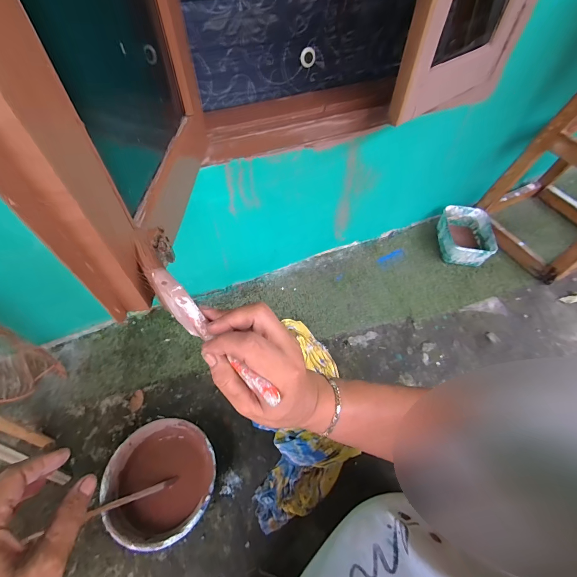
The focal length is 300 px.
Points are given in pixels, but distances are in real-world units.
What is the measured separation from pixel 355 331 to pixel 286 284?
24.6 centimetres

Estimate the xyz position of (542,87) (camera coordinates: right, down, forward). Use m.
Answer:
(0.819, -0.647, 0.956)

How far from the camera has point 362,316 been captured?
2.826ft

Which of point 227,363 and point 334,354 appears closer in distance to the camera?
point 227,363

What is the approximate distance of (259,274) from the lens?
903 mm

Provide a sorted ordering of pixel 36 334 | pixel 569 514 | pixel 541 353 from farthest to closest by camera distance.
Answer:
1. pixel 569 514
2. pixel 541 353
3. pixel 36 334

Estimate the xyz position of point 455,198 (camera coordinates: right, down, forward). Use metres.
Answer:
(0.627, -0.337, 1.114)

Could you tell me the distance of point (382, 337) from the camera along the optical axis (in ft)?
2.739

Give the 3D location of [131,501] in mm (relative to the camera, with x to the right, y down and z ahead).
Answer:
(-305, 414, 575)

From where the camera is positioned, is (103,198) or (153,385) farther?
(153,385)

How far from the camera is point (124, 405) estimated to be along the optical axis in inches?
27.80

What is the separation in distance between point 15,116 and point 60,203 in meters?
0.058

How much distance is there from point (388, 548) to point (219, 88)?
85.9 centimetres

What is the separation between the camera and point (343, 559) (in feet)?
0.842

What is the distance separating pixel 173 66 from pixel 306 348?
0.619 m

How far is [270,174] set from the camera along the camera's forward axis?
0.666m

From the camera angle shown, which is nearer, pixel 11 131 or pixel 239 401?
pixel 11 131

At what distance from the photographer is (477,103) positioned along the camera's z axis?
81.0 cm

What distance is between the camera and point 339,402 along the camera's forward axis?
0.962 ft

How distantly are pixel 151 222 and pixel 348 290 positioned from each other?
2.240ft

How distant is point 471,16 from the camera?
0.681m

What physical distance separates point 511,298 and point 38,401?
1.339 meters

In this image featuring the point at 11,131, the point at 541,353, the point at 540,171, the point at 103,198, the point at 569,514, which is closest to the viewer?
the point at 11,131
